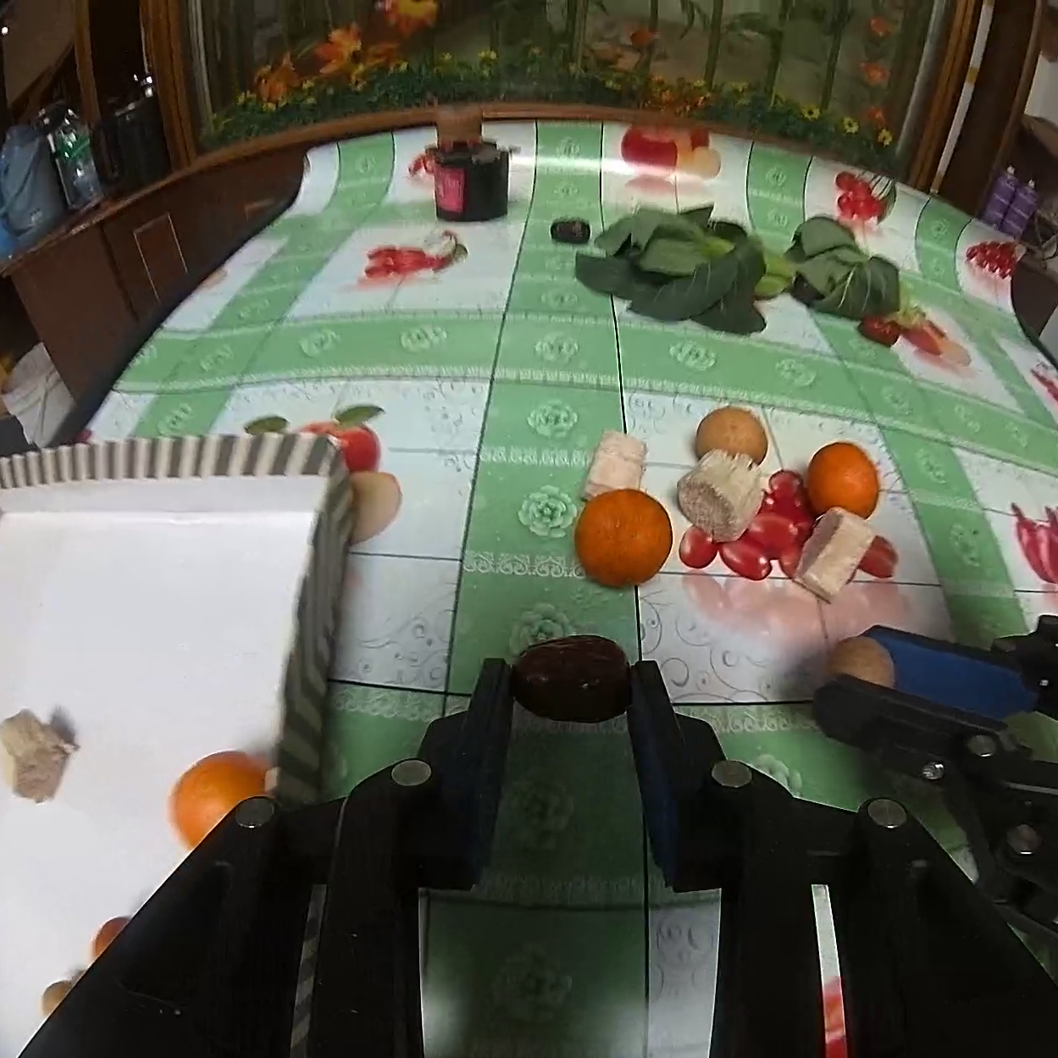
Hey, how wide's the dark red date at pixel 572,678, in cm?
Probably around 2.7cm.

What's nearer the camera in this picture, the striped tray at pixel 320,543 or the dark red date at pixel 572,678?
It's the dark red date.

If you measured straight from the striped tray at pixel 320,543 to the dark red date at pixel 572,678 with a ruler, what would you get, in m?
They're about 0.080m apart.

